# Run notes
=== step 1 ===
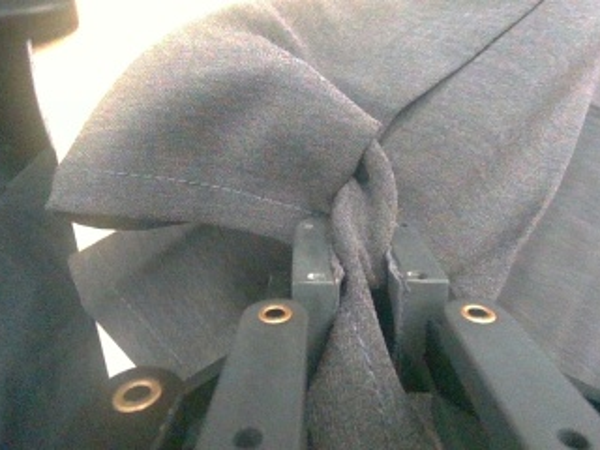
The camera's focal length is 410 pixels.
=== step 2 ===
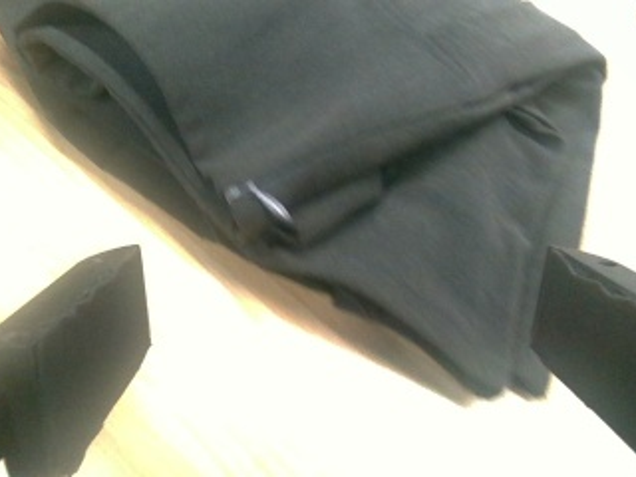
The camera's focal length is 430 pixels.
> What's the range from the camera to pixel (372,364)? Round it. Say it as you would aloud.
Seventeen centimetres.
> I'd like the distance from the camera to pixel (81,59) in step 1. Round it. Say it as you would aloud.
Thirty-two centimetres.
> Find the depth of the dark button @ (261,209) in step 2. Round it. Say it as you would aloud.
Sixteen centimetres.
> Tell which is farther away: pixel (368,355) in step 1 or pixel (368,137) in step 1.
Pixel (368,137) in step 1.
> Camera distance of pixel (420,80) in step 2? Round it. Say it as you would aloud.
Nineteen centimetres.
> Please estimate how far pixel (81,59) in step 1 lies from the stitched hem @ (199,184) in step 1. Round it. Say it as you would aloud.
Twenty-eight centimetres.
